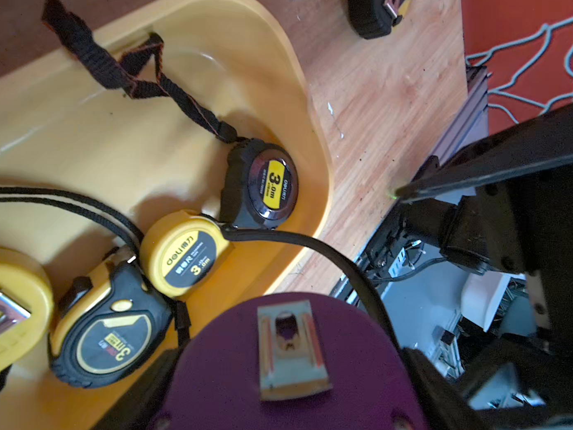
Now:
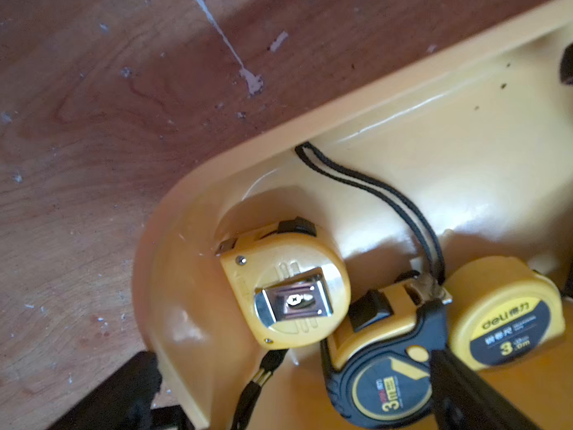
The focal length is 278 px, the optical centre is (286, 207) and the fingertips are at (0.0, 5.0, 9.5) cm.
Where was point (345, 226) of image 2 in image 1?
[31, 234]
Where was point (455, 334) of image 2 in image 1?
[151, 277]
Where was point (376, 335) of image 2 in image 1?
[80, 311]
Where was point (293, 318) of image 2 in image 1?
out of view
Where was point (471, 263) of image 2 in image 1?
[154, 224]
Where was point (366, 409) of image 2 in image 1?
[102, 369]
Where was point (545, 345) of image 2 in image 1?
[221, 256]
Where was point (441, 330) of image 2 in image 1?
[135, 280]
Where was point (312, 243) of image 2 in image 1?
out of view
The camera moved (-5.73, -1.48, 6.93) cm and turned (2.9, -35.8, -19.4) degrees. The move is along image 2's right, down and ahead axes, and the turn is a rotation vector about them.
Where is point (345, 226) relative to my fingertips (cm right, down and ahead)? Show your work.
Match in image 1: (31, 234)
Lens distortion: small
Corrected for the turn = (31, 234) rotated by (-2.9, 35.8, 19.4) degrees = (253, 201)
Shift in x = 253 − 345 = -92 px
Pixels from centre = 253 − 286 = -33 px
Depth = (focal length × move right − pixels from centre × move ahead) ÷ shift = (278 × (-5.73) − (-33) × 6.93) ÷ (-92) = (-1592.94 − (-228.69)) ÷ (-92) = -1364.25 ÷ (-92) = 14.8 cm
Right of the camera = (x − centre x) × depth ÷ focal length = (345 − 286) × 14.8 ÷ 278 = 3.1 cm
Down from the camera = (y − centre y) × depth ÷ focal length = (226 − 207) × 14.8 ÷ 278 = 1.0 cm
Offset = (right, down, depth) − fingertips = (3.1, 1.0, 14.8) − (0.0, 5.0, 9.5) = (3.1, -4.0, 5.3) cm
Between the fingers? no
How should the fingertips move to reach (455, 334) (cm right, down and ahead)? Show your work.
Match in image 1: (151, 277)
Lens distortion: small
Corrected for the turn = (151, 277) rotated by (-2.9, 35.8, 19.4) degrees = (315, 268)
Shift in x = 315 − 455 = -140 px
Pixels from centre = 315 − 286 = 29 px
Depth = (focal length × move right − pixels from centre × move ahead) ÷ shift = (278 × (-5.73) − 29 × 6.93) ÷ (-140) = (-1592.94 − 200.97) ÷ (-140) = -1793.91 ÷ (-140) = 12.8 cm
Right of the camera ≈ 7.8 cm
Down from the camera ≈ 5.5 cm
Offset = (right, down, depth) − fingertips = (7.8, 5.5, 12.8) − (0.0, 5.0, 9.5) = (7.8, 0.5, 3.3) cm
Between the fingers? no
